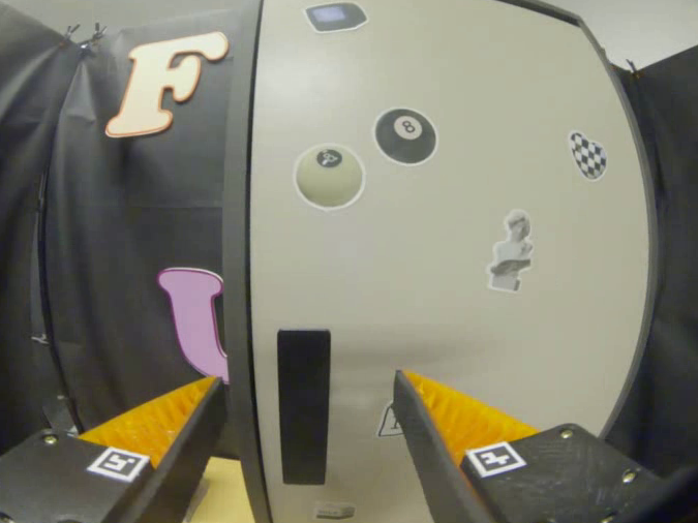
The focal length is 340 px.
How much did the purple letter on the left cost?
Can't tell from the photo
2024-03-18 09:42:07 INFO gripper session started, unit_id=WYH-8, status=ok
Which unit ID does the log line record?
The log line records the unit ID WYH-8.
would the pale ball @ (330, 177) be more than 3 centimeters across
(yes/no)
yes
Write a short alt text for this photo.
A two-fingered gripper faces a pale, sticker-covered panel with a dark handle, with large letters on a black sheet beside it.
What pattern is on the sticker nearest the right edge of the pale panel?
Black and white checks
